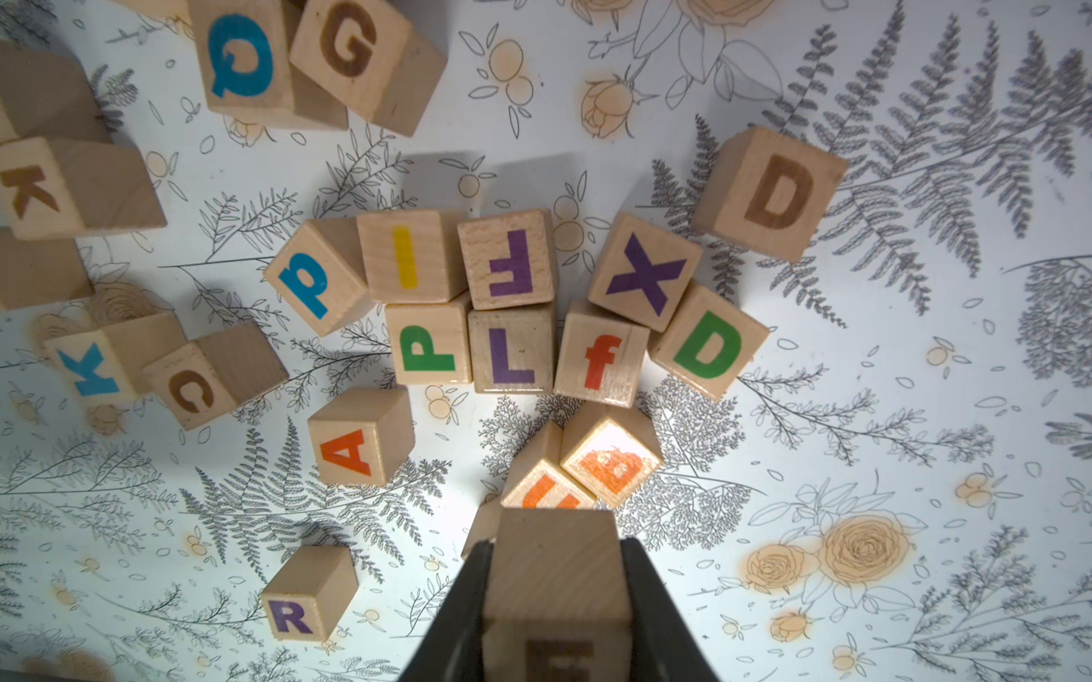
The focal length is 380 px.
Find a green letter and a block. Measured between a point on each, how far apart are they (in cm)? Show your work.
Green letter: pixel (711, 325), depth: about 12.9 cm
Block: pixel (775, 178), depth: about 11.4 cm
Difference across the image: about 4.2 cm
Depth difference = 12.9 - 11.4 = 1.5 cm
Straight-line distance = sqrt(difference across the image^2 + depth difference^2) = sqrt(4.2^2 + 1.5^2) = 4.5 cm
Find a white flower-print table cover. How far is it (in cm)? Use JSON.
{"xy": [859, 519], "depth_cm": 18.0}
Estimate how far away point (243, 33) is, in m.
0.12
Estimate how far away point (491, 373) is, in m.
0.14
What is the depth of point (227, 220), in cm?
16.2
